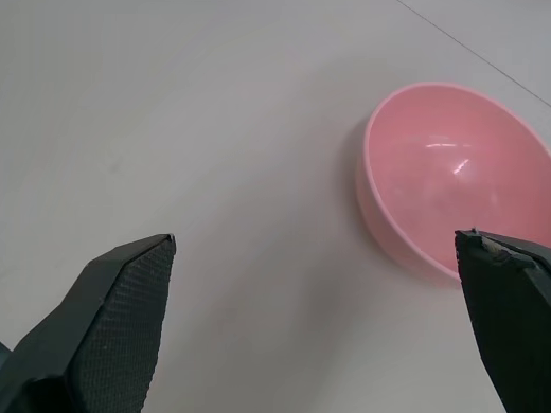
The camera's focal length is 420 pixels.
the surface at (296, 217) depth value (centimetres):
26.1
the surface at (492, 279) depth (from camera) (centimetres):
8.4
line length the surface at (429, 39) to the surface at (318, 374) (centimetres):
31.4
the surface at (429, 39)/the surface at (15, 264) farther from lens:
surface at (429, 39)
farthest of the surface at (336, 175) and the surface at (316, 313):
surface at (336, 175)
